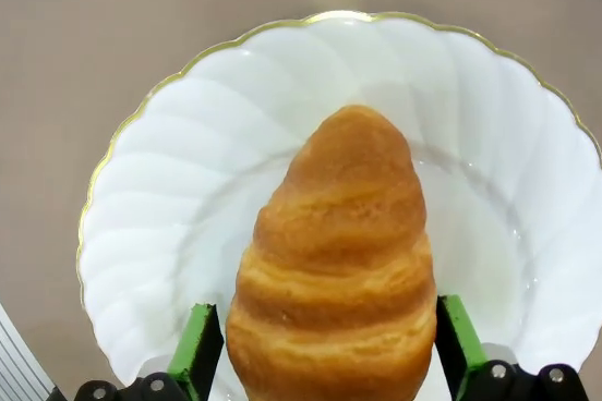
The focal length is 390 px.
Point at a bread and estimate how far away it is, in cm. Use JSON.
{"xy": [334, 260], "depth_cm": 10.1}
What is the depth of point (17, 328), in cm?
17.6
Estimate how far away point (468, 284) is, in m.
0.14
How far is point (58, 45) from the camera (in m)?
0.12
